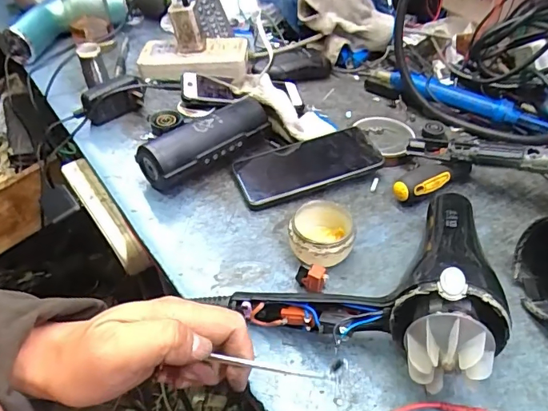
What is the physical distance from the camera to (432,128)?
0.57 m

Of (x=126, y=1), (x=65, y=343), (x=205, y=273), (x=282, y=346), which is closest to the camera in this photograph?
(x=65, y=343)

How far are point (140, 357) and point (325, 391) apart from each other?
0.15 meters

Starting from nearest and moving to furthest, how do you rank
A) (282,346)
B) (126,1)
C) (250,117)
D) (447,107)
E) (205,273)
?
(282,346) < (205,273) < (250,117) < (447,107) < (126,1)

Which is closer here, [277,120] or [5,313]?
[5,313]

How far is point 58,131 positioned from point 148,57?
0.535 ft

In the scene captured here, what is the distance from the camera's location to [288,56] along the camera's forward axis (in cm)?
69.2

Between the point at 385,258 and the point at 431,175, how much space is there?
116 mm

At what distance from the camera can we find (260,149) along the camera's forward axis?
565 mm

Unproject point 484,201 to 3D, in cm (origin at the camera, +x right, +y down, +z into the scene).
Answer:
(24.3, -0.5, 50.9)

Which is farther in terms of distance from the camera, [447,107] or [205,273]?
[447,107]

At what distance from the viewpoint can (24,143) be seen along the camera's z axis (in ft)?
2.40

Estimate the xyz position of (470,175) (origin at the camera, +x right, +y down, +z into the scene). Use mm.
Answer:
(237, -36, 536)

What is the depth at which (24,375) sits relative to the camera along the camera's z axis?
0.988ft

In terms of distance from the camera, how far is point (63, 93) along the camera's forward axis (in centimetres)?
64.4

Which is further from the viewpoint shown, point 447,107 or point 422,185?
point 447,107

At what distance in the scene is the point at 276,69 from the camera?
68.0cm

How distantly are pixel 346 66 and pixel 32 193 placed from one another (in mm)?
514

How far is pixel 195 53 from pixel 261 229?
0.32 meters

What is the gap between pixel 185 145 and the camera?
20.32 inches

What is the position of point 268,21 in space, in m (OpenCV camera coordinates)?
(-0.005, -0.281, 0.733)

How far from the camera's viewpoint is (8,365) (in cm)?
29.3

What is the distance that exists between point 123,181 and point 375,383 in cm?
35.9
